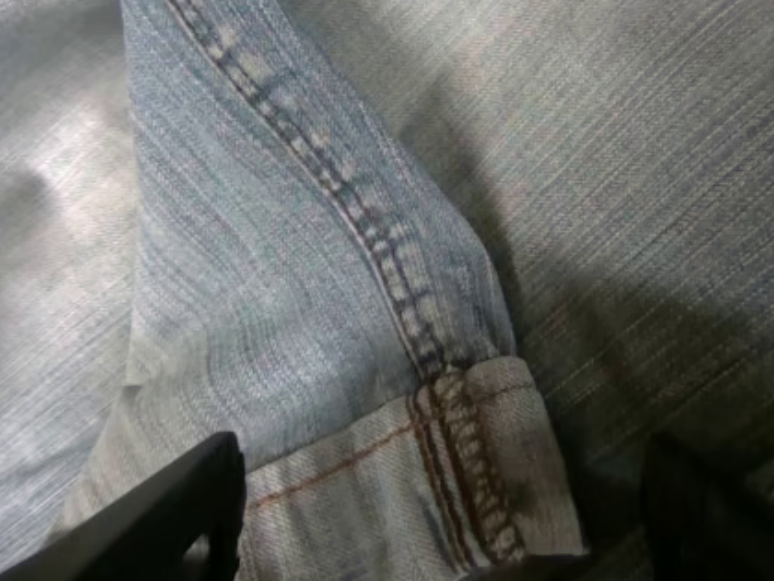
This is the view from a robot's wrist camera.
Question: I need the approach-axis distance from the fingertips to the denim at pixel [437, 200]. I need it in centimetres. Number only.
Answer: 3.1

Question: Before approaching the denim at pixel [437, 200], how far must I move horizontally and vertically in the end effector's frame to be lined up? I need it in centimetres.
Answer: left: 0.1 / up: 3.2

